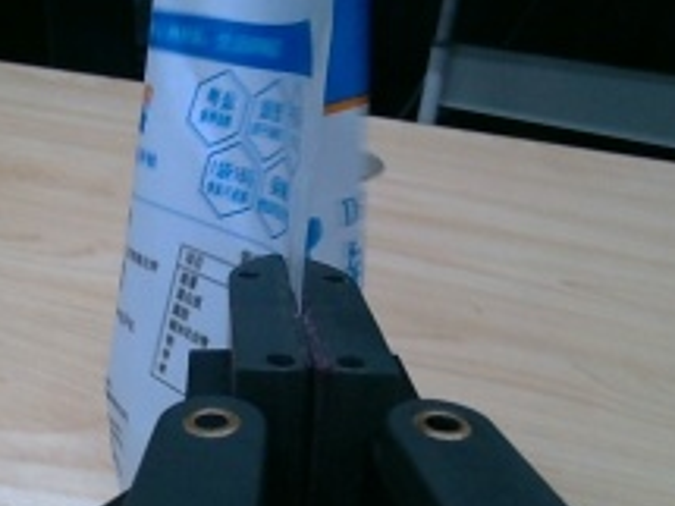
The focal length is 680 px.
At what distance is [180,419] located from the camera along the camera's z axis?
0.231 ft

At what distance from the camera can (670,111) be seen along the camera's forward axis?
1529 mm

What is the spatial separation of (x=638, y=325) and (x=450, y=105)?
1.41 metres

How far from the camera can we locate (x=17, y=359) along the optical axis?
0.26 m

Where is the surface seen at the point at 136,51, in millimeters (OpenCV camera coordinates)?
(-462, -463, 1543)

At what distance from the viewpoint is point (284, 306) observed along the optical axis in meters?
0.10

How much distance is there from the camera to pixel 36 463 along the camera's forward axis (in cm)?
21.4

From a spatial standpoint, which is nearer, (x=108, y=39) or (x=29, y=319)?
(x=29, y=319)

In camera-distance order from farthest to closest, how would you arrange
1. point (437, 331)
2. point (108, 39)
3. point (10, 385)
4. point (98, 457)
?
point (108, 39), point (437, 331), point (10, 385), point (98, 457)

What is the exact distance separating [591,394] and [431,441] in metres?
0.22

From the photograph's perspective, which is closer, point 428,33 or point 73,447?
point 73,447

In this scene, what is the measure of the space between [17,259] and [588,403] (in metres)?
0.26

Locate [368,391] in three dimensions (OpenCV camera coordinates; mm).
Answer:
(3, 16, 79)

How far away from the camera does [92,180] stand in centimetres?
39.1

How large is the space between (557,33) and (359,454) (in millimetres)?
1608

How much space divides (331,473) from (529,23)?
1.61m

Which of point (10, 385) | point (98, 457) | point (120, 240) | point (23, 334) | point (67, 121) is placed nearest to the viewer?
point (98, 457)

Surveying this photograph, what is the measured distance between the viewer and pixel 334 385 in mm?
79

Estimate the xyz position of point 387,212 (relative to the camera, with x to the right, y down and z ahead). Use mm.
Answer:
(26, -22, 387)

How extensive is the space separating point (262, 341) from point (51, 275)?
0.838ft

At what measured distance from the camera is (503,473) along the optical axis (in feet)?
0.22

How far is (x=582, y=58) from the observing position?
1548 mm
